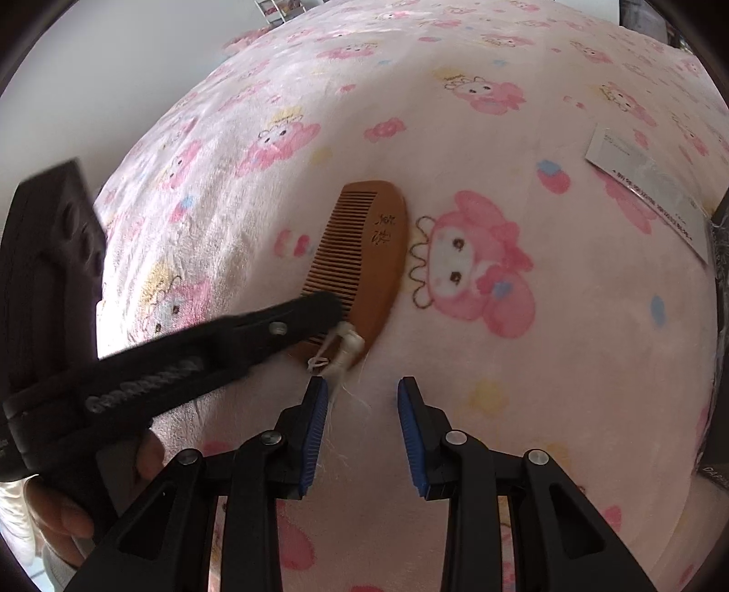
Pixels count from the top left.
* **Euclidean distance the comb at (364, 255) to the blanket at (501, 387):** 4 inches
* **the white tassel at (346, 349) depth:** 5 inches
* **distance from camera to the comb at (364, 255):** 6 inches
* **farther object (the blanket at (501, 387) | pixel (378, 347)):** pixel (378, 347)
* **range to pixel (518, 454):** 4 inches
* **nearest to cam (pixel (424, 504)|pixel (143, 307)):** pixel (424, 504)
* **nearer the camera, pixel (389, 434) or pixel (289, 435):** pixel (289, 435)
